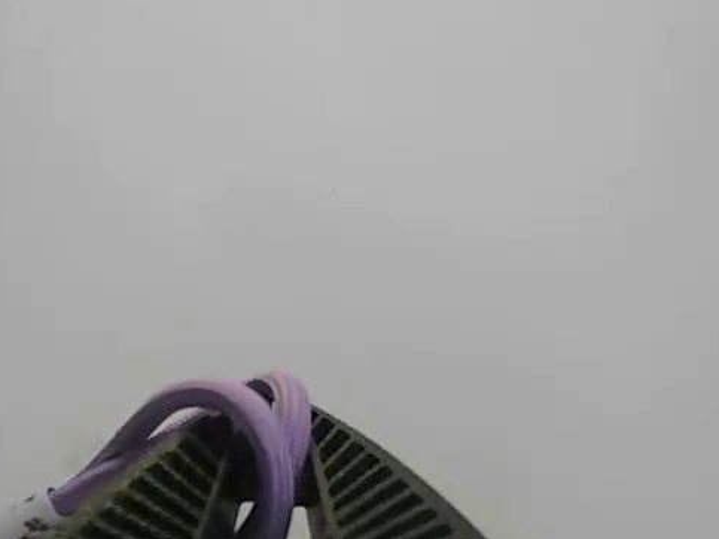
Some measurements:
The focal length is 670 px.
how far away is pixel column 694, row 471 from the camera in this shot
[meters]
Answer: 0.534 m
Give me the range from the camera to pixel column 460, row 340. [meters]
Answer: 0.523 m
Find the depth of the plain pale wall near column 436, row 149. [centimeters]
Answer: 54.8 cm
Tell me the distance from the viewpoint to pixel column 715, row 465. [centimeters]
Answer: 53.7 cm
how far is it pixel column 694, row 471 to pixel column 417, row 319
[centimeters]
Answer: 24.7 cm
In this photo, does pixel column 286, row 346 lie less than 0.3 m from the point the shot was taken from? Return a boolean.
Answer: False
